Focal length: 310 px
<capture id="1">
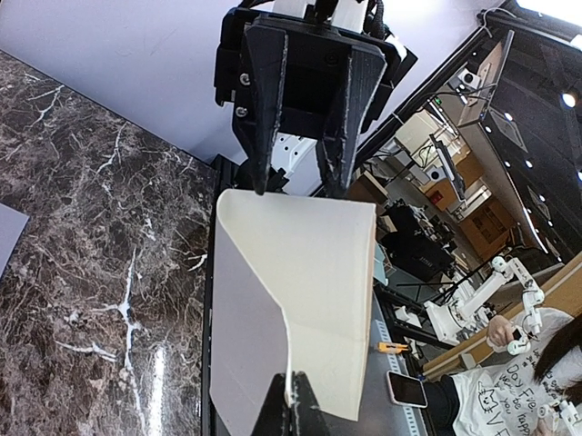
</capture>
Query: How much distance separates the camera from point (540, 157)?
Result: 374 cm
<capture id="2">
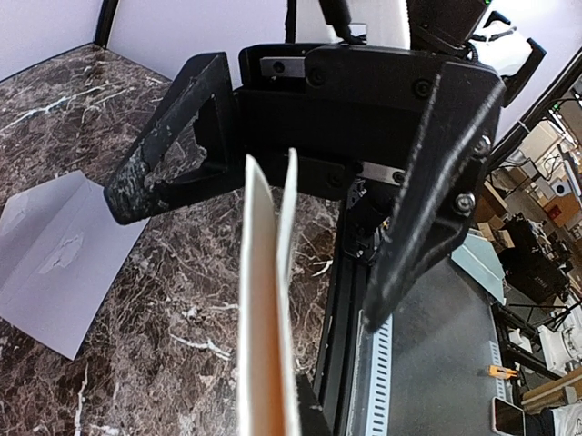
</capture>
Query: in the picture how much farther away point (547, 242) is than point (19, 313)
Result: 251 cm
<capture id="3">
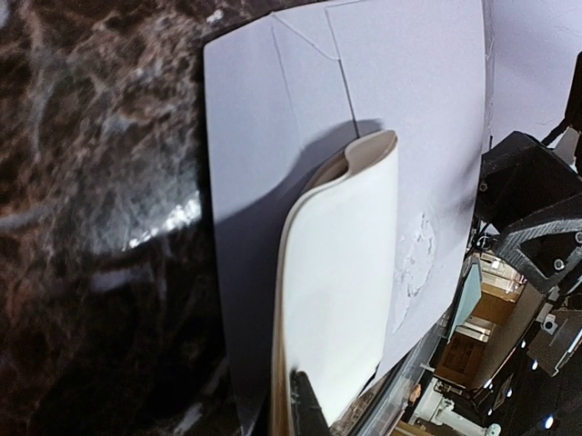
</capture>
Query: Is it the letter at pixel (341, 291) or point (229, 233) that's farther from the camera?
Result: the letter at pixel (341, 291)
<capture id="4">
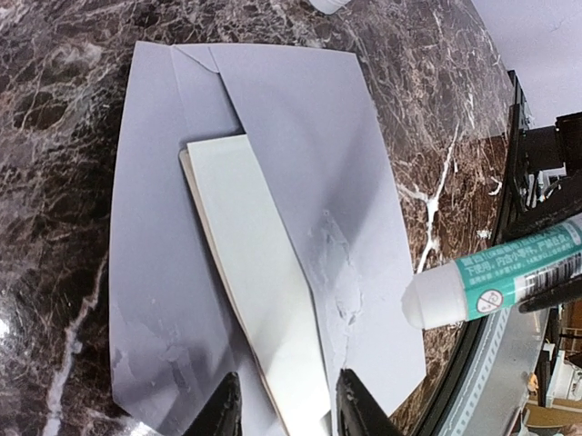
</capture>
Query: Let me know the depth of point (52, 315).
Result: 8 cm
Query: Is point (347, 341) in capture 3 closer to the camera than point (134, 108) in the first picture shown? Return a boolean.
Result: true
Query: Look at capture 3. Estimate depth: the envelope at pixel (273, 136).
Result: 6 cm
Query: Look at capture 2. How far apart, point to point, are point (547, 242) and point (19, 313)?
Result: 419 cm
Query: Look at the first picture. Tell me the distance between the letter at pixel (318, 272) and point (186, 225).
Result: 43 cm
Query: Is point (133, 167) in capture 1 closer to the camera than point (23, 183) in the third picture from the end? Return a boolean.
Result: false
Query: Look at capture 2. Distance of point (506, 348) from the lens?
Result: 57 cm
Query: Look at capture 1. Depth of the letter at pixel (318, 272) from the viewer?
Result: 12 cm
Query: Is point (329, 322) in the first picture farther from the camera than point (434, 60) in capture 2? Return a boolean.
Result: true
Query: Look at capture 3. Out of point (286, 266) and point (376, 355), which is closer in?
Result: point (286, 266)
